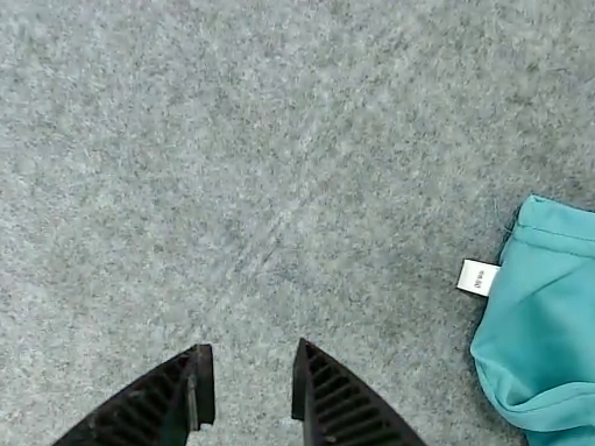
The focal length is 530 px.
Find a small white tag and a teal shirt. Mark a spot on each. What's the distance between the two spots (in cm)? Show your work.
Small white tag: pixel (479, 278), depth ≈ 23.8 cm
Teal shirt: pixel (560, 351), depth ≈ 22.7 cm
Difference across the image ≈ 4.3 cm
Depth difference = 23.8 − 22.7 = 1.1 cm
Distance = √(difference across the image² + depth difference²) = √(4.3² + 1.1²) = 4.4 cm
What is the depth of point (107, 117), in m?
0.232
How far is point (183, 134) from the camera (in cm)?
23.3
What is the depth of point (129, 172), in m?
0.238
